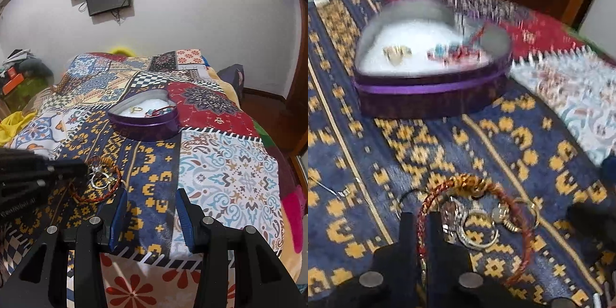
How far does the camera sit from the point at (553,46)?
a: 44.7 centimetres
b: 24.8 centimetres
b
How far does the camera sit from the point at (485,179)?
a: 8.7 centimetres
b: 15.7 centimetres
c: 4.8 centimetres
b
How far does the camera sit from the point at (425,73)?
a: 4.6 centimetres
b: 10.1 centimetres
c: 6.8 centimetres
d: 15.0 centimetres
d
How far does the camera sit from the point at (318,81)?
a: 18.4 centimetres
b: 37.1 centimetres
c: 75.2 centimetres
a
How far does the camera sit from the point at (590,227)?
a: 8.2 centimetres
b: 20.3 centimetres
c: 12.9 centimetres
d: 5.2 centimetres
c
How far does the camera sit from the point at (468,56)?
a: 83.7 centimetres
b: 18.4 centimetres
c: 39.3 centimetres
b
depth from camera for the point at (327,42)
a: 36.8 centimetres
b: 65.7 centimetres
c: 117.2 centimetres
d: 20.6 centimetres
d
